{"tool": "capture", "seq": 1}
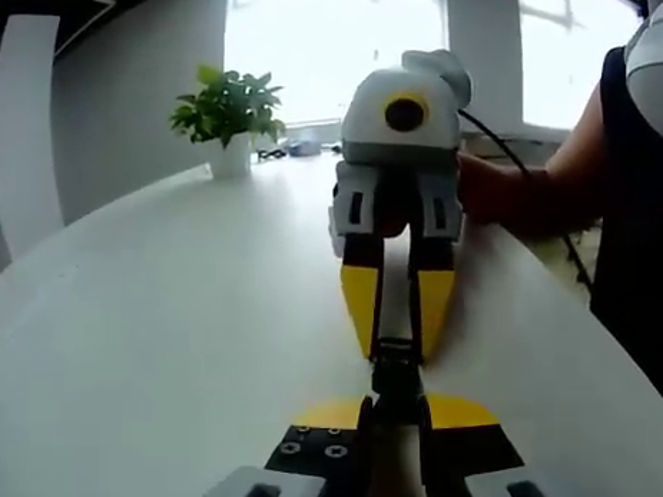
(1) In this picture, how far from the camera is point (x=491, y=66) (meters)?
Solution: Roughly 1.79 meters.
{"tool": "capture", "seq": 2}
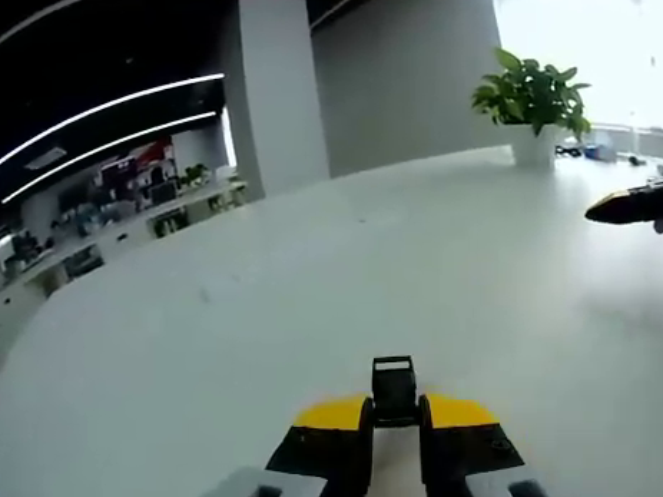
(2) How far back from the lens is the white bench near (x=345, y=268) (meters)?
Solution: Roughly 0.30 meters.
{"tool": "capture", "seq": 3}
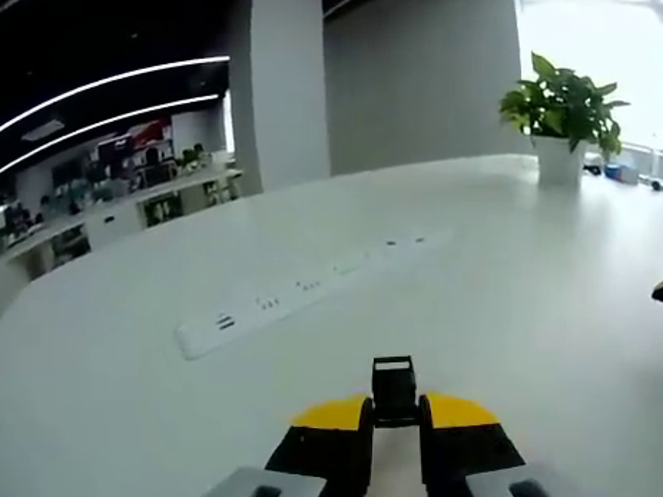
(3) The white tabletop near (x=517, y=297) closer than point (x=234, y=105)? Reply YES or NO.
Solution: YES.
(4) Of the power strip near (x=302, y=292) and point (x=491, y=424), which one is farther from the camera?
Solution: The power strip near (x=302, y=292).
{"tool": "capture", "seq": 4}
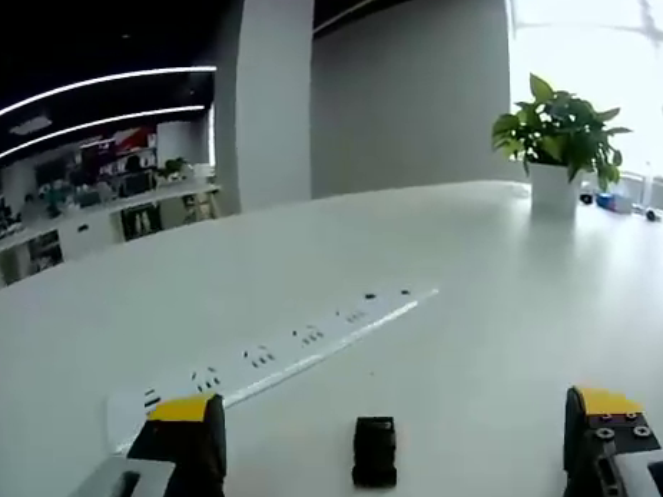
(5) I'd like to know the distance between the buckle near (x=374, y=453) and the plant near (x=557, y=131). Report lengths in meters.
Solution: Roughly 0.72 meters.
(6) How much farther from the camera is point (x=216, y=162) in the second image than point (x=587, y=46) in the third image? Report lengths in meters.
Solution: 4.58 meters.
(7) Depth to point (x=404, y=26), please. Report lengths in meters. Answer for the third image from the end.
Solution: Roughly 2.24 meters.
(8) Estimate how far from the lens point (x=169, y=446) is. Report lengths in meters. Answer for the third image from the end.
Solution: Roughly 0.13 meters.
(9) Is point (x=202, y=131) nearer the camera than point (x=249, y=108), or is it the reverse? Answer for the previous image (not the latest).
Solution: Point (x=249, y=108).
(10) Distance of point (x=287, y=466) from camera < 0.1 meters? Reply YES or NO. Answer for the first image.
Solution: YES.
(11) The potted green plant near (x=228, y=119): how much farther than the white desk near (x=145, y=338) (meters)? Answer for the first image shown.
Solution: Roughly 0.58 meters.
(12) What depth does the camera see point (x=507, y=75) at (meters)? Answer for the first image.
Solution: Roughly 1.79 meters.
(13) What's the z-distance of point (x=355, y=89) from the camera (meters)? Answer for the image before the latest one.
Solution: Roughly 2.97 meters.
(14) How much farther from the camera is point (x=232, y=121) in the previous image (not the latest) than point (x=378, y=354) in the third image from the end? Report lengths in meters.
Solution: 2.30 meters.
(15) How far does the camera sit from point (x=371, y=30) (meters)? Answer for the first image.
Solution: Roughly 1.89 meters.
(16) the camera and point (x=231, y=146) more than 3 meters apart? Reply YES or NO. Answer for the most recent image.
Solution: NO.
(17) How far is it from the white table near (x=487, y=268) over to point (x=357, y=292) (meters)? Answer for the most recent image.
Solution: Roughly 0.16 meters.
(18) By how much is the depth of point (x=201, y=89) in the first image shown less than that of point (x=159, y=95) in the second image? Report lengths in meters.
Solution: 2.23 meters.
